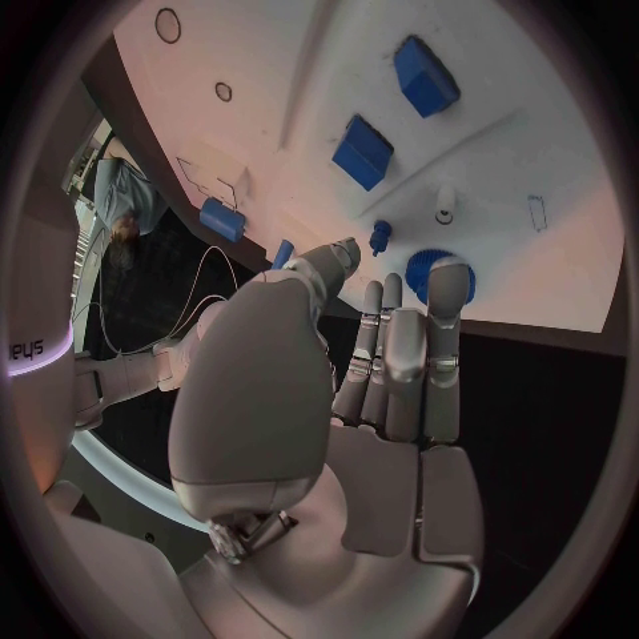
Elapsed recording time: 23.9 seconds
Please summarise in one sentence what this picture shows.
The picture shows a grey robotic hand in front of a pale surface on which various blue objects are placed.
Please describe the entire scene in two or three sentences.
A grey robotic hand with several fingers extends toward a pale work surface holding several blue objects, including two blocks and a round, ridged piece. Some outlines are marked on the surface, and thin cables hang on the left. A person with dark hair is partly visible in the background.
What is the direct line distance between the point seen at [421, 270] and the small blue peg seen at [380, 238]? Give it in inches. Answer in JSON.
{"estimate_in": 1.6}
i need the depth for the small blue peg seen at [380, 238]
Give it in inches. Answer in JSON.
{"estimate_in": 4.6}
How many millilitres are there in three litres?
3,000 millilitres.
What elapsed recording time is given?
The elapsed recording time is 23.9 seconds.
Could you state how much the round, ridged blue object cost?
The price of that object cannot be determined from the photo.
